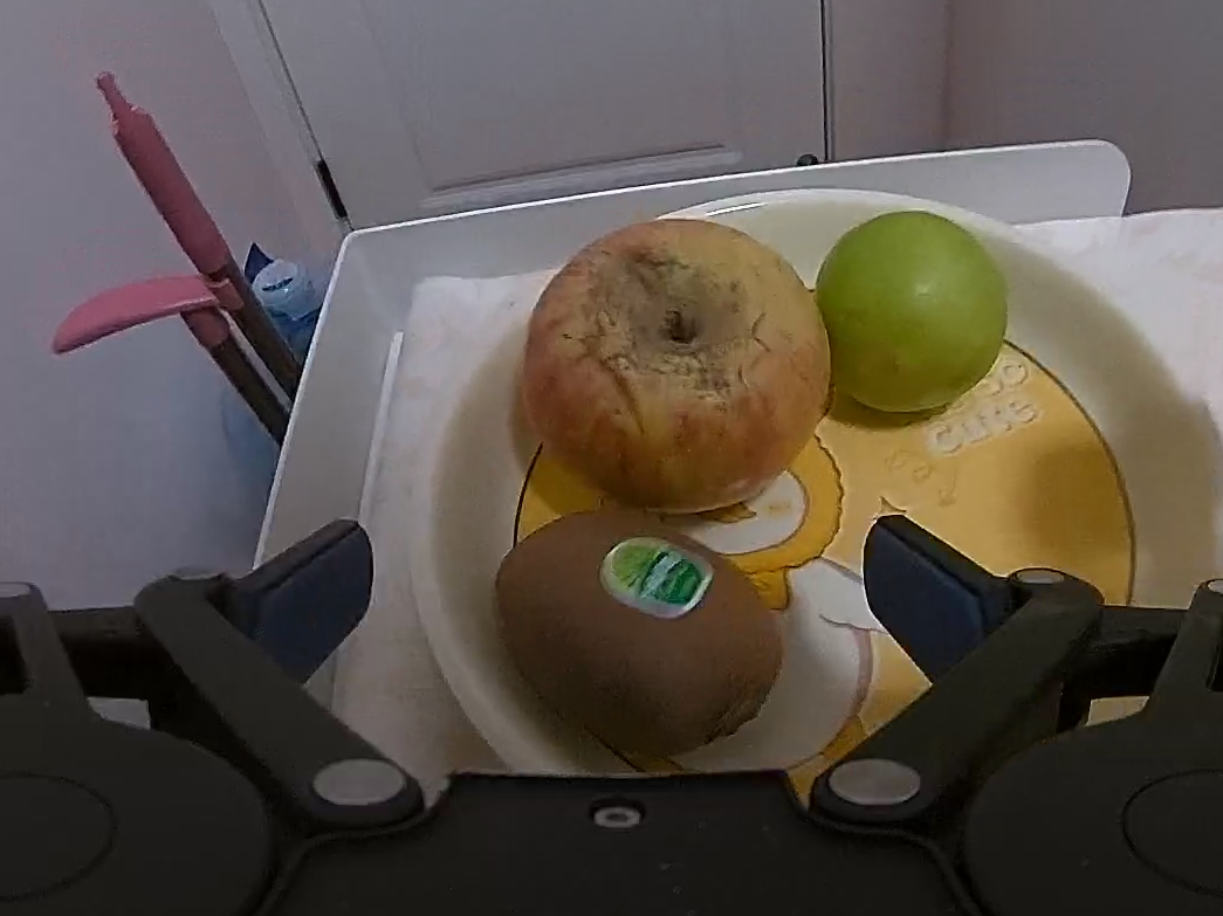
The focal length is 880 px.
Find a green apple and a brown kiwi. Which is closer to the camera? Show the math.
Green apple: pixel (912, 310), depth ~ 20.5 cm
Brown kiwi: pixel (637, 644), depth ~ 15.3 cm
Comparison: 15.3 < 20.5
Answer: brown kiwi
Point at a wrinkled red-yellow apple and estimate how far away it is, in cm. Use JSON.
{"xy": [674, 363], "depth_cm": 18.3}
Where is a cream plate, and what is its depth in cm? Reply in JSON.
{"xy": [1181, 448], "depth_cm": 18.4}
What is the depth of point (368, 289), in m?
0.27
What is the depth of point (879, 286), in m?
0.21
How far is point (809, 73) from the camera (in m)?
1.18
